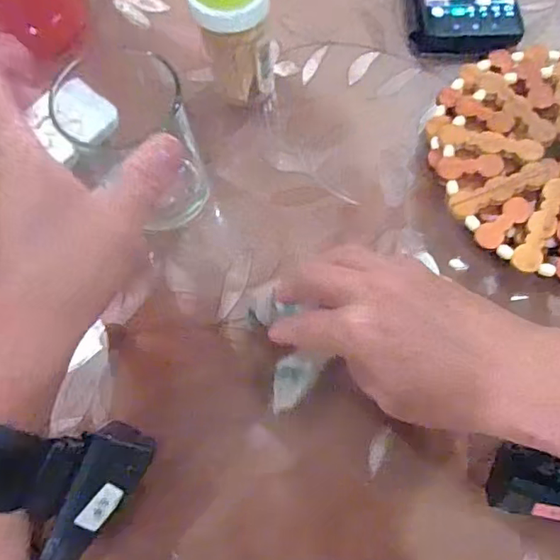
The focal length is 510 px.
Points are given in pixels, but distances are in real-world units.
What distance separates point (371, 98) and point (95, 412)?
11.57 inches

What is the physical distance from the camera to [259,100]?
1.336 ft

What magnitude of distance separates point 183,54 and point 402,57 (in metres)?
0.165

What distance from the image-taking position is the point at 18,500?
0.765 feet

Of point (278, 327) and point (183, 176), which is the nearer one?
point (278, 327)

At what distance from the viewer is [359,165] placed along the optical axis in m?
0.381

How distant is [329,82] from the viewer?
41.3cm

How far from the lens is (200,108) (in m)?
0.406

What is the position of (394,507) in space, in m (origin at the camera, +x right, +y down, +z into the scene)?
(0.064, 0.128, 0.263)

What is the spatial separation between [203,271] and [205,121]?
118 mm

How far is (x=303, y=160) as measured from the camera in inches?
15.05

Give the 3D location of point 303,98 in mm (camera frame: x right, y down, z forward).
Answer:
(21, -129, 409)

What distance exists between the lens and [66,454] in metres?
0.250

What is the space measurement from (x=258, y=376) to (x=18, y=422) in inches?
4.87

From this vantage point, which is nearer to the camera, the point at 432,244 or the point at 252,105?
the point at 432,244

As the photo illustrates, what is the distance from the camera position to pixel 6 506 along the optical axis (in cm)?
22.9

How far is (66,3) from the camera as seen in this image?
1.458 ft

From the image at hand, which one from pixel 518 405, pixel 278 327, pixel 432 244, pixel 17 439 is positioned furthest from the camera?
pixel 432 244

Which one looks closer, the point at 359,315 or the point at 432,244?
the point at 359,315

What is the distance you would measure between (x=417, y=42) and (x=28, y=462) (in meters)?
0.387

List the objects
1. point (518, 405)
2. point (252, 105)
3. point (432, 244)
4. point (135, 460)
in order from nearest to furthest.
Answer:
point (518, 405) → point (135, 460) → point (432, 244) → point (252, 105)

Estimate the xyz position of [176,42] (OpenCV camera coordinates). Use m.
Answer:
(-0.073, -0.172, 0.438)

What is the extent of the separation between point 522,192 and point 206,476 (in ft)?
0.845
